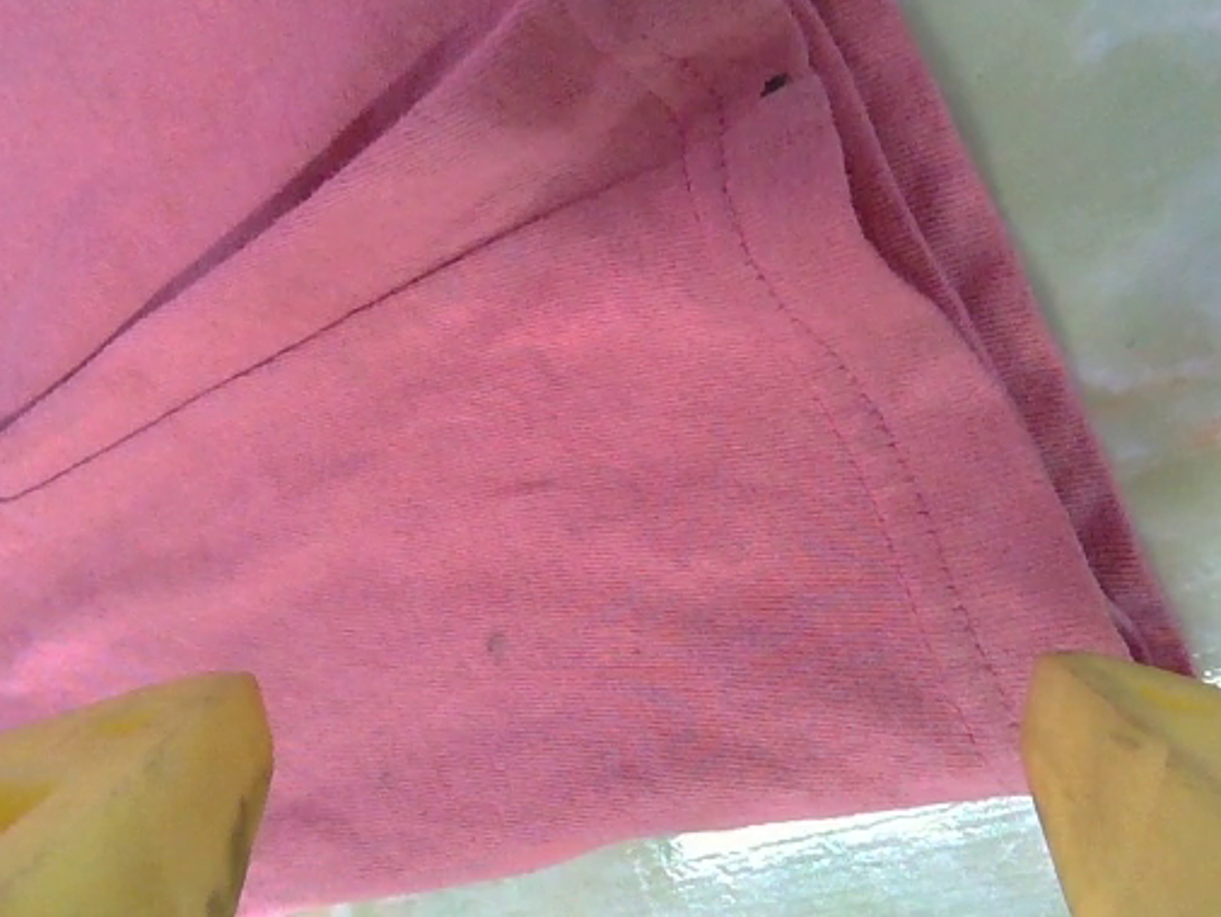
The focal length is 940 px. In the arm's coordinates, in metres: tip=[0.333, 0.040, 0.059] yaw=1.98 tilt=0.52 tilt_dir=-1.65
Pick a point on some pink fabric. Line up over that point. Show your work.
Pink fabric: at (440, 288)
Going straight down, the gripper lands at: (790, 536)
Gap right in the image ≈ -0.056 m
Gap up in the image ≈ 0.033 m
Image right, in the arm's axes = (cos(yaw), sin(yaw)) = (cos(1.98), sin(1.98)) = (-0.398, 0.917)
Image up, in the arm's axes = (-sin(yaw), cos(yaw)) = (-0.917, -0.398)
Move = gap right × image right + gap up × image up = -0.056 × (-0.398, 0.917) + 0.033 × (-0.917, -0.398) = (-0.008, -0.064) m
Goal = tip + move = (0.333, 0.040) + (-0.008, -0.064) = (0.325, -0.024) m
Distance to move = √((-0.008)² + (-0.064)²) = 0.064 m
Already lined up (within 0.02 m)? 0.064 ≥ 0.02, so no
